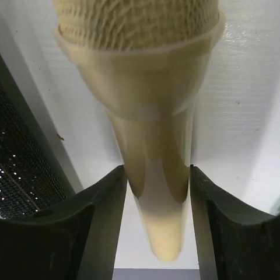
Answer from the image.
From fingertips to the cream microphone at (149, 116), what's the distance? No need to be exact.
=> 7 centimetres
